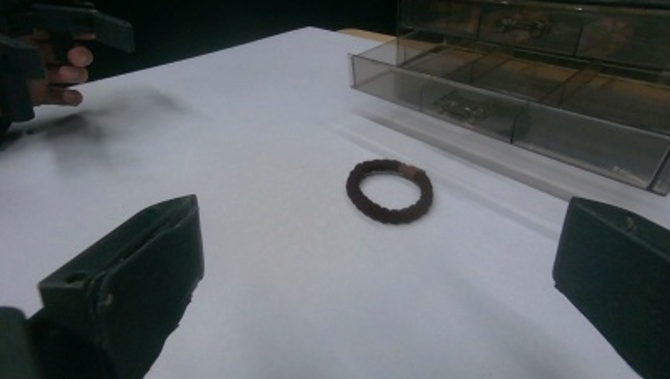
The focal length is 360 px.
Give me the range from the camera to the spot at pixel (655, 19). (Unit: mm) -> The spot at pixel (655, 19) sits about 199 millimetres away.
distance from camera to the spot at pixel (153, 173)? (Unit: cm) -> Close to 29.2 centimetres.
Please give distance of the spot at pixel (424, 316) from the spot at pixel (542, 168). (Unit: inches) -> Just about 6.2 inches.
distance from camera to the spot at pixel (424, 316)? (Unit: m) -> 0.169 metres, roughly.
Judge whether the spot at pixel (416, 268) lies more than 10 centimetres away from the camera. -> yes
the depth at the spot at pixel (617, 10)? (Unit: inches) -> It's 8.2 inches away.
